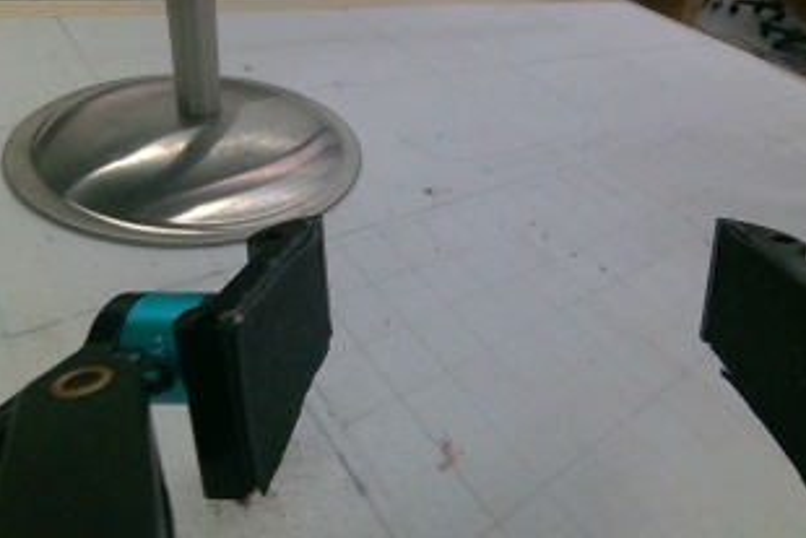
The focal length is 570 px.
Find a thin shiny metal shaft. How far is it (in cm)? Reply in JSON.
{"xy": [204, 102], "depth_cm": 25.2}
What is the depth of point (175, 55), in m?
0.239
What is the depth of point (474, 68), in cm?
41.6
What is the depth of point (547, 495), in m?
0.165
